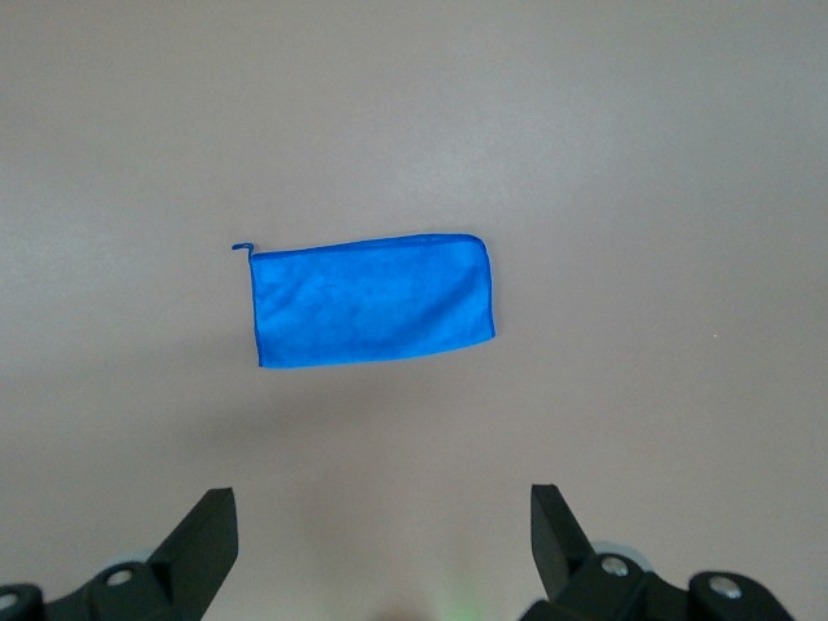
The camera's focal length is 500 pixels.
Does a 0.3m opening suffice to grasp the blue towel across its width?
yes
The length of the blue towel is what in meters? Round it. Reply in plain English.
Measured along its longest side, the blue towel is about 0.30m.
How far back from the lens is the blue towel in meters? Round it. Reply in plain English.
The depth of the blue towel is 0.63m.
